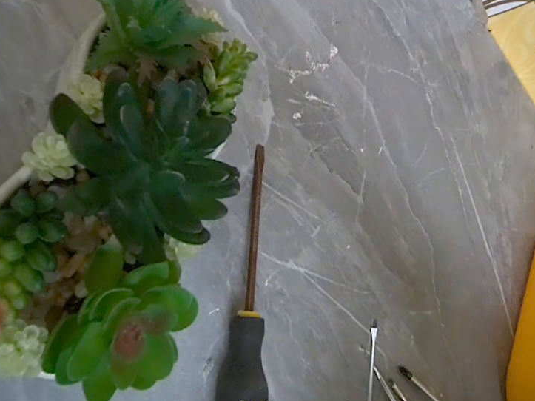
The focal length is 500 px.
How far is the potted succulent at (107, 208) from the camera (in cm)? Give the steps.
Real size ~ 15.4 cm
Edges: (38, 375), (191, 10)
Size in pixels = sqrt((191 - 38)**2 + (375 - 10)**2) = 396 px
Depth = focal length * real size / size in pixels = 500 * 15.4 / 396 = 19.4 cm
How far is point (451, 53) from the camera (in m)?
0.514
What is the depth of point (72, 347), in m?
0.172
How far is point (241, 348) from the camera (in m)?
0.274
